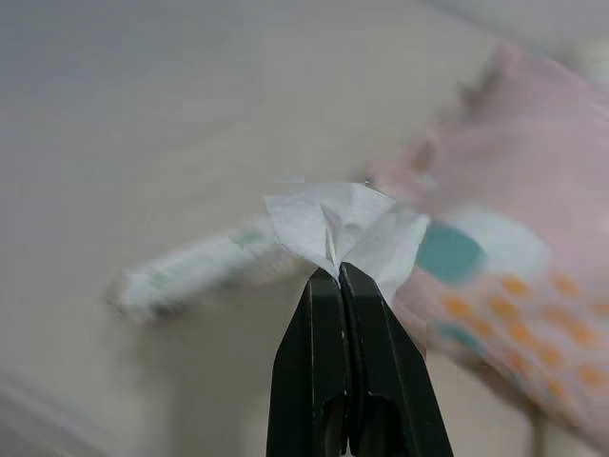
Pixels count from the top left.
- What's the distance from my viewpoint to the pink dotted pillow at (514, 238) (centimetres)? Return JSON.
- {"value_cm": 26.5}
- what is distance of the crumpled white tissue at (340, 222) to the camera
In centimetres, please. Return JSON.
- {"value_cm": 12.9}
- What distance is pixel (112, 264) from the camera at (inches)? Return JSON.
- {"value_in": 13.5}
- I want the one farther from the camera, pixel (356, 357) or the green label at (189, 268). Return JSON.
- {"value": "green label at (189, 268)"}
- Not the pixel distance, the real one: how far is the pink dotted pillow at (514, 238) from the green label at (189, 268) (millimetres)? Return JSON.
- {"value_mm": 243}
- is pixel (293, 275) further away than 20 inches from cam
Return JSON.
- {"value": false}
